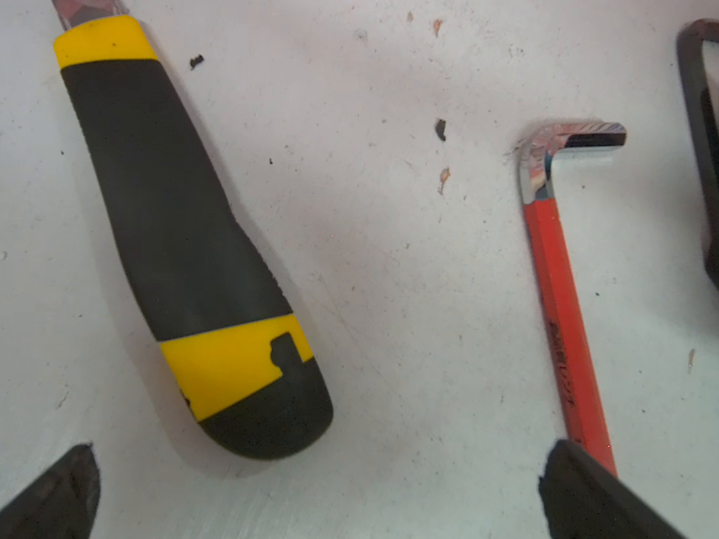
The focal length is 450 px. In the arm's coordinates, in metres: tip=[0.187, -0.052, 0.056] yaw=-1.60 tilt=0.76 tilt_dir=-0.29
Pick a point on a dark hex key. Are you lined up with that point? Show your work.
Dark hex key: pixel (705, 126)
Spot straight below the gripper: (283, 444)
Offset right in the image: about 0.194 m
Offset up in the image: about 0.115 m
Image right, in the arm's axes = (cos(yaw), sin(yaw)) = (cos(-1.60), sin(-1.60)) = (-0.029, -1.000)
Image up, in the arm's axes = (-sin(yaw), cos(yaw)) = (1.000, -0.029)
Move = offset right * image right + offset up * image up = 0.194 * (-0.029, -1.000) + 0.115 * (1.000, -0.029) = (0.109, -0.197) m
Target = tip + move = (0.187, -0.052) + (0.109, -0.197) = (0.296, -0.249) m
Distance to move = sqrt(0.109^2 + (-0.197)^2) = 0.225 m
Lined up (within 0.02 m)? 0.225 >= 0.02, so no
